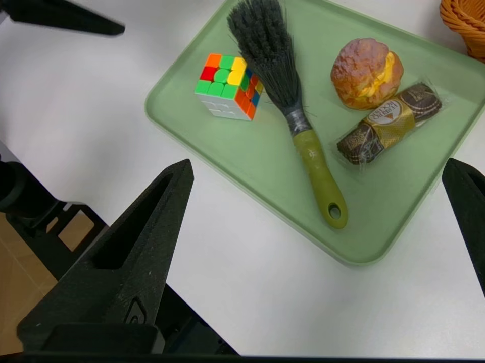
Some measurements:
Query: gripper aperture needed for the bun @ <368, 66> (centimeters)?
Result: 7.2
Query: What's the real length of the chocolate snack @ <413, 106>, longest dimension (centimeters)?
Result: 11.5
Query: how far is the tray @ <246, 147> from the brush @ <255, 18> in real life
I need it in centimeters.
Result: 15.2
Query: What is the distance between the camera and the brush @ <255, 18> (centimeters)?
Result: 38.2
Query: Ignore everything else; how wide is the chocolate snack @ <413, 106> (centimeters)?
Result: 4.1
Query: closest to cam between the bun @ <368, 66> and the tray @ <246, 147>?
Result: bun
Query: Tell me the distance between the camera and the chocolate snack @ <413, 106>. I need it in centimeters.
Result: 33.8
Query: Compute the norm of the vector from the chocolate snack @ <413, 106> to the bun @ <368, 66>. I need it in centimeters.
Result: 6.3
